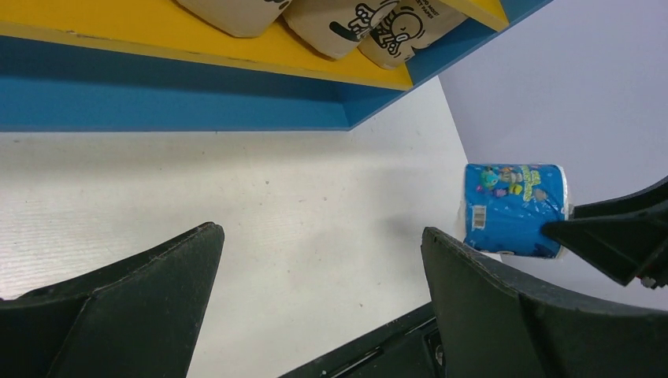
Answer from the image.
the surface at x=549, y=95 z distance from camera (cm) = 72.3
the tan rolls at x=339, y=24 z distance from camera (cm) = 31.1
the table at x=276, y=198 z distance from camera (cm) = 44.0
